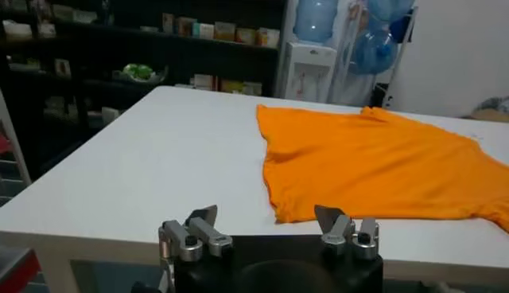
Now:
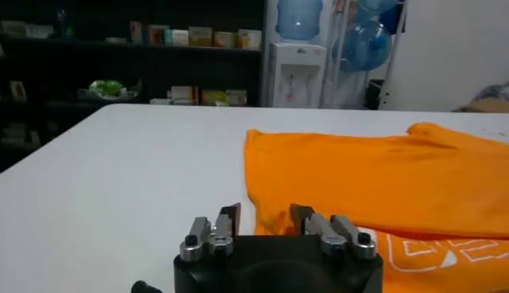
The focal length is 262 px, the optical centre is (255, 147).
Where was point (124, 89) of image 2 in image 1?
[153, 73]
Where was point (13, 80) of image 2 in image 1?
[59, 58]
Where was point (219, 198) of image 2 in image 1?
[242, 149]
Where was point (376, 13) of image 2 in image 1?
[386, 23]
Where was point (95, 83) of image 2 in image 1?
[128, 66]
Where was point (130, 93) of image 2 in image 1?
[158, 77]
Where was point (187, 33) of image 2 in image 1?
[212, 27]
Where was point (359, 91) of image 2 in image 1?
[365, 93]
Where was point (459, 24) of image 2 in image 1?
[466, 37]
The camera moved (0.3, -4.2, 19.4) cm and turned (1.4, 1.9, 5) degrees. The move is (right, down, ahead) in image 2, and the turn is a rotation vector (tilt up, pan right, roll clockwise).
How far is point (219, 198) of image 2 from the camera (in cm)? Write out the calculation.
Match in image 1: (242, 149)
Lens distortion: small
Without the rotation = (242, 149) rotated by (-1.4, -1.9, -5) degrees = (234, 157)
Disparity in y = 157 - 198 = -41 px
Pixels from centre = 157 - 147 = 10 px
Depth = (focal length × move down - pixels from centre × move ahead) / disparity = (262 × (-4.2) - 10 × 19.4) / (-41) = (-1100.4 - 194) / (-41) = -1294.4 / (-41) = 31.6 cm
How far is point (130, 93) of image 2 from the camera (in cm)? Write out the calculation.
Match in image 1: (158, 77)
Lens distortion: small
Without the rotation = (158, 77) rotated by (-1.4, -1.9, -5) degrees = (143, 92)
Disparity in x = 143 - 130 = 13 px
Pixels from centre = 143 - 255 = -112 px
Depth = (focal length × move right - pixels from centre × move ahead) / disparity = (262 × 0.3 - (-112) × 19.4) / 13 = (78.6 - (-2172.8)) / 13 = 2251.4 / 13 = 173.2 cm
